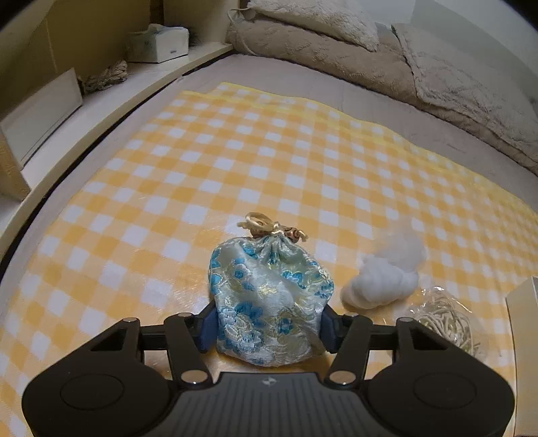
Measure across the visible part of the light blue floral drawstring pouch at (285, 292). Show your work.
Physical span ≈ 6.4 cm
Edges: (209, 281), (328, 299)
Span in pixels = √((328 − 209)² + (299 − 281)²) = 120 px
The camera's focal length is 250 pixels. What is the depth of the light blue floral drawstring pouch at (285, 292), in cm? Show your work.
Distance = focal length × physical span / span in pixels = 250 × 6.4 / 120 = 13.3 cm
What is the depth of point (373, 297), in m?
0.166
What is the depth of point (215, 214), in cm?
21.6
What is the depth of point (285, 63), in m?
0.532
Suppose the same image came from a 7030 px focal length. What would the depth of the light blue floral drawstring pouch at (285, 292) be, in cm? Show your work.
Distance = focal length × physical span / span in pixels = 7030 × 6.4 / 120 = 374.9 cm
